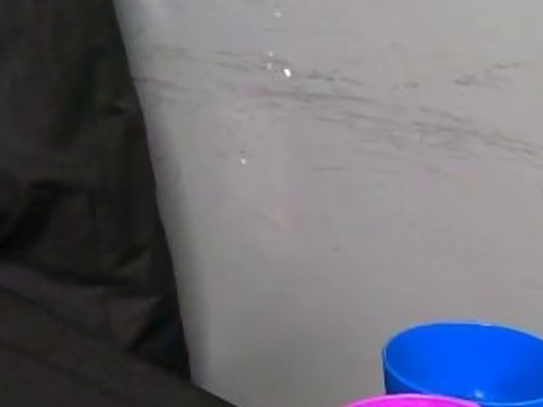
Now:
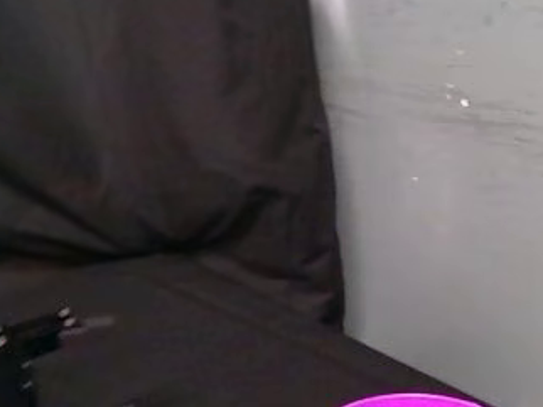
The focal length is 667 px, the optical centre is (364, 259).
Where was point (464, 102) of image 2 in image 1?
[287, 71]
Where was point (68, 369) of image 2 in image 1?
out of view
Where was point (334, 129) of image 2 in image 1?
[151, 105]
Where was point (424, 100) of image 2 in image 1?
[243, 70]
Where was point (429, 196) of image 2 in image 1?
[259, 181]
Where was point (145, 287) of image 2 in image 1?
out of view
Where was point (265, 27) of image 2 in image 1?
out of view
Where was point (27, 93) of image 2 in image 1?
out of view
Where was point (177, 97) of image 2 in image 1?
out of view
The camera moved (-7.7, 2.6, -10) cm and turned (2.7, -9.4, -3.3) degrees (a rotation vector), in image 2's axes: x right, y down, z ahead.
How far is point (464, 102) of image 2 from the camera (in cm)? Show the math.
Same point in image 1: (287, 71)
Lens distortion: small
With the camera's turn undone = (287, 71) rotated by (-2.7, 9.4, 3.3) degrees = (407, 104)
Shift in x = 407 - 464 = -57 px
Pixels from centre = 407 - 364 = 43 px
Depth = (focal length * move right - pixels from centre * move ahead) / shift = (667 * (-7.7) - 43 * (-10)) / (-57) = (-5135.9 - (-430)) / (-57) = -4705.9 / (-57) = 82.6 cm
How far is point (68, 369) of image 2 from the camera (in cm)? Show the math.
Same point in image 1: out of view, so can't triangulate
Estimated depth ≈ 61.6 cm
